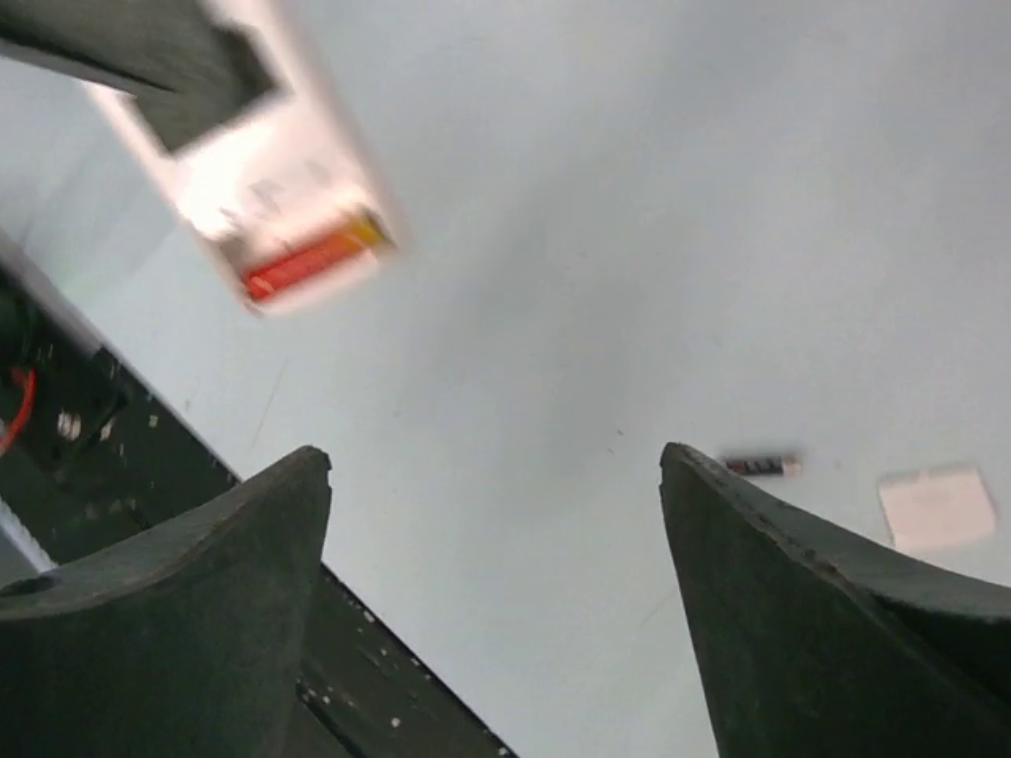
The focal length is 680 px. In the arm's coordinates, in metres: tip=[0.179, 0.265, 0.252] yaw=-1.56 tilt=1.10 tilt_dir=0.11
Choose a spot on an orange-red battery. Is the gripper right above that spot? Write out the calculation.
Orange-red battery: at (345, 240)
Where the gripper would land: (579, 499)
Offset right in the image ≈ -0.044 m
Offset up in the image ≈ 0.060 m
Image right, in the arm's axes = (cos(yaw), sin(yaw)) = (cos(-1.56), sin(-1.56)) = (0.011, -1.000)
Image up, in the arm's axes = (-sin(yaw), cos(yaw)) = (1.000, 0.011)
Move = offset right × image right + offset up × image up = -0.044 × (0.011, -1.000) + 0.060 × (1.000, 0.011) = (0.060, 0.045) m
Goal = tip + move = (0.179, 0.265) + (0.060, 0.045) = (0.239, 0.310) m
Distance to move = √(0.060² + 0.045²) = 0.075 m
Lined up (within 0.02 m)? 0.075 ≥ 0.02, so no
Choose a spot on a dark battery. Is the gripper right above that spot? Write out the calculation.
Dark battery: at (777, 465)
Where the gripper would land: (579, 499)
Offset right in the image ≈ 0.105 m
Offset up in the image ≈ 0.017 m
Image right, in the arm's axes = (cos(yaw), sin(yaw)) = (cos(-1.56), sin(-1.56)) = (0.011, -1.000)
Image up, in the arm's axes = (-sin(yaw), cos(yaw)) = (1.000, 0.011)
Move = offset right × image right + offset up × image up = 0.105 × (0.011, -1.000) + 0.017 × (1.000, 0.011) = (0.018, -0.105) m
Goal = tip + move = (0.179, 0.265) + (0.018, -0.105) = (0.197, 0.160) m
Distance to move = √(0.018² + (-0.105)²) = 0.107 m
Lined up (within 0.02 m)? 0.107 ≥ 0.02, so no
